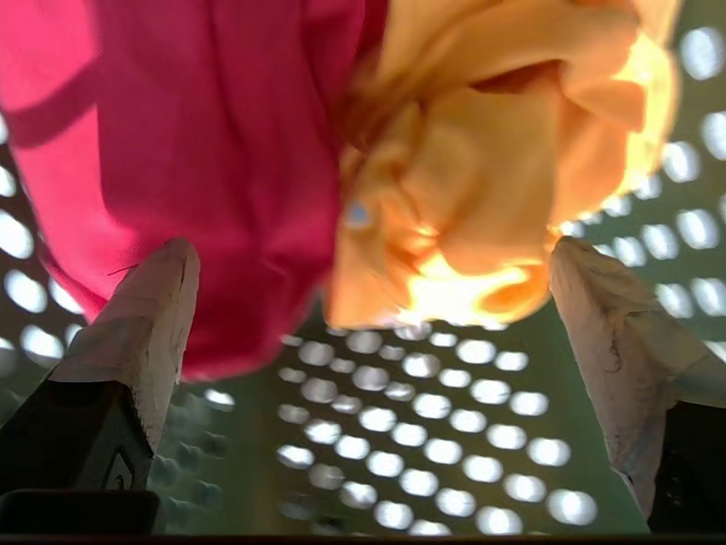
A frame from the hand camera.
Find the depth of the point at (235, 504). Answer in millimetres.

302 millimetres

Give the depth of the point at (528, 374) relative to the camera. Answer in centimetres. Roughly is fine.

33 centimetres

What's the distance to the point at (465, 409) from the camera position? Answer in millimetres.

323 millimetres

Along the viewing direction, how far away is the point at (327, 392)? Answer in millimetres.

351 millimetres

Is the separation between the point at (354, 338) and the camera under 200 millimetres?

No

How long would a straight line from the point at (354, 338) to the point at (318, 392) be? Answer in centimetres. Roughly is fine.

5 centimetres

